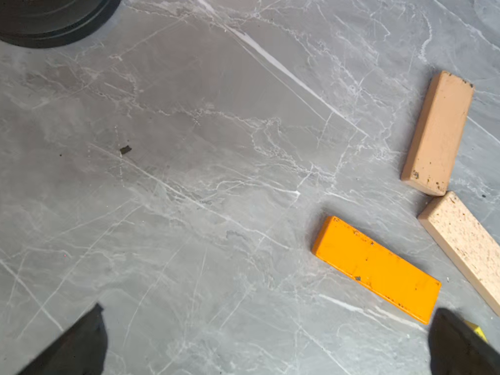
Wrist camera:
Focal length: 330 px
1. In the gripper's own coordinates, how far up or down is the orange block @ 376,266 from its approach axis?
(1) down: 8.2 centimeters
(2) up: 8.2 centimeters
1
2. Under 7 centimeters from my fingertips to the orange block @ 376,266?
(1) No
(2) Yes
1
